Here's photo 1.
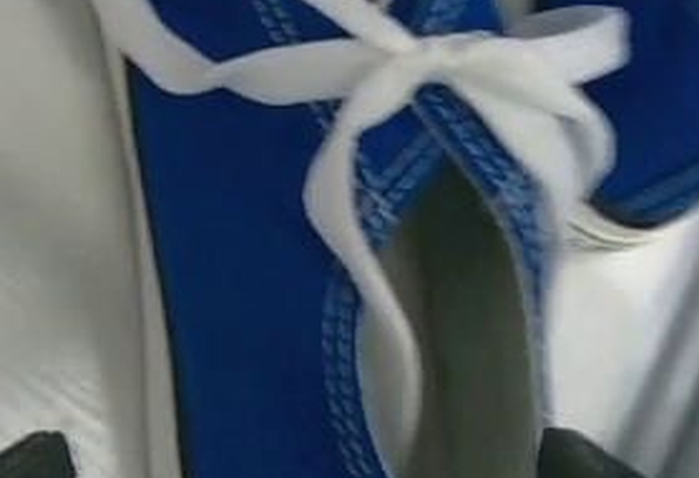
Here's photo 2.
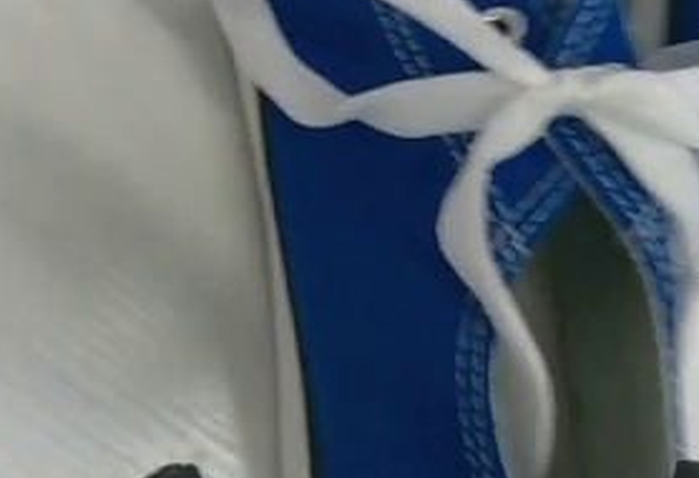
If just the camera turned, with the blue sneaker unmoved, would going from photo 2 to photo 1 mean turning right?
yes
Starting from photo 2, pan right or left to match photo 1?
right
